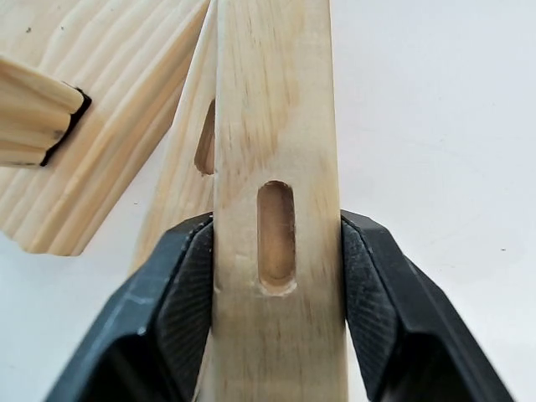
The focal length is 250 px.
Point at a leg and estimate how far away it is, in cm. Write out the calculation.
Location: (276, 100)
Edge pixels: (214, 203), (337, 198)
Apparent size = sqrt((337 - 214)^2 + (203 - 198)^2) = 123 px
Real size: about 4.1 cm
Depth = focal length * real size / apparent size = 250 * 4.1 / 123 = 8.3 cm
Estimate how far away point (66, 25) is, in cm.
13.9
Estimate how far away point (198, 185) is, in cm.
11.3
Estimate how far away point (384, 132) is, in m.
0.13
